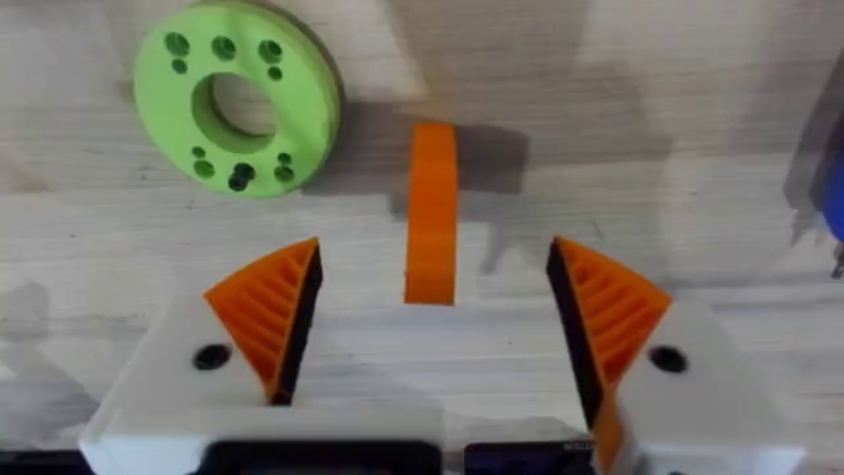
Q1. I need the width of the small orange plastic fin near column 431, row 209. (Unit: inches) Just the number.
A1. 0.7

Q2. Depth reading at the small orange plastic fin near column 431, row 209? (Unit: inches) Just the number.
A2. 7.6

